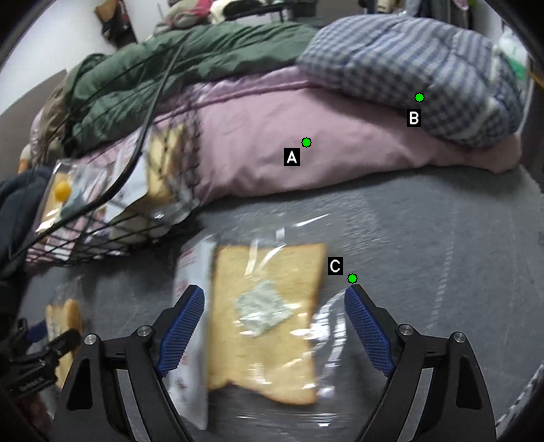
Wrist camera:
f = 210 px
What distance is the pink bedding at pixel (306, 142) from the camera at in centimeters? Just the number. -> 19.1
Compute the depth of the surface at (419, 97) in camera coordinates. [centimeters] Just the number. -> 14.9
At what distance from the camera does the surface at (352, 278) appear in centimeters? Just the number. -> 14.9
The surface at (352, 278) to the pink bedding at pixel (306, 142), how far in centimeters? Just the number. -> 13.2
